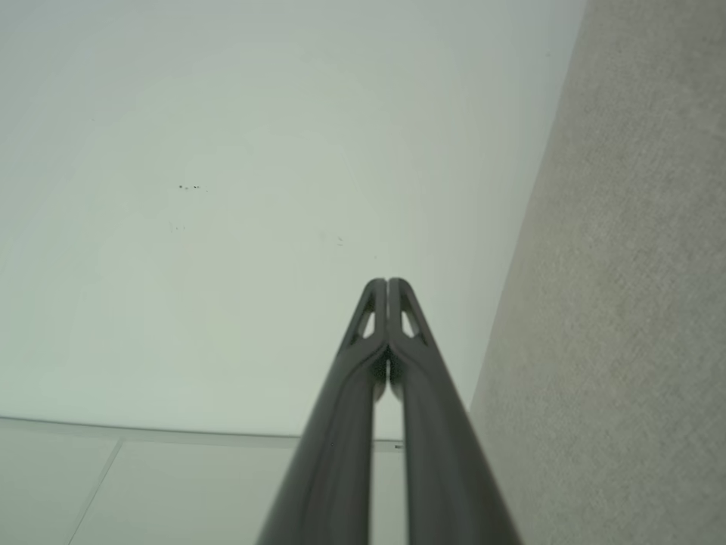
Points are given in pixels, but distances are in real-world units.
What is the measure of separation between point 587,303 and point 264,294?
62.4 cm

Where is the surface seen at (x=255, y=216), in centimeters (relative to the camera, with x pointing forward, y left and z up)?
(66.4, 19.1, 10.1)

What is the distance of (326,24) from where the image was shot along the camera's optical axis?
486 mm

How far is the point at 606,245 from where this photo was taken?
23.7cm

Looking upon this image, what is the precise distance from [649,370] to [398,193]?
1.562 feet

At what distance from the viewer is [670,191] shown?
182 millimetres

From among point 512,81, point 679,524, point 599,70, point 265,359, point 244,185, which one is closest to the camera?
point 679,524

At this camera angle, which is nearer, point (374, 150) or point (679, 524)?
point (679, 524)

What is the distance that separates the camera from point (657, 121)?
19.4 centimetres

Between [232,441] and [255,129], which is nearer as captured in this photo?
[255,129]

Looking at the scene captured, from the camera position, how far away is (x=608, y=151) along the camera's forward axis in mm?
243

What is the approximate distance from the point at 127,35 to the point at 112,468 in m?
0.89

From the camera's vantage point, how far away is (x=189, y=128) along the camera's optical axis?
58.2 centimetres

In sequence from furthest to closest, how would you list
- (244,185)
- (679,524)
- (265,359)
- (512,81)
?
(265,359), (244,185), (512,81), (679,524)

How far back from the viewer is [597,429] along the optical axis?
0.23 metres

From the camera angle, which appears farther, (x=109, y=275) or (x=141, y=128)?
(x=109, y=275)

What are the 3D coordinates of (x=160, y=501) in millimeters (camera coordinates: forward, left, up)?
(786, 425, -480)

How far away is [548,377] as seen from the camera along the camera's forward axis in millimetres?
314

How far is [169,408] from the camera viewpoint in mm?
993

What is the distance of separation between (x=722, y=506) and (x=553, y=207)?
0.25 metres

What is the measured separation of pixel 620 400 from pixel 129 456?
1053 millimetres

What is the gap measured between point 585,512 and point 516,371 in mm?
168

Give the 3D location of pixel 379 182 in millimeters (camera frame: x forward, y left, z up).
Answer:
(609, -26, 150)
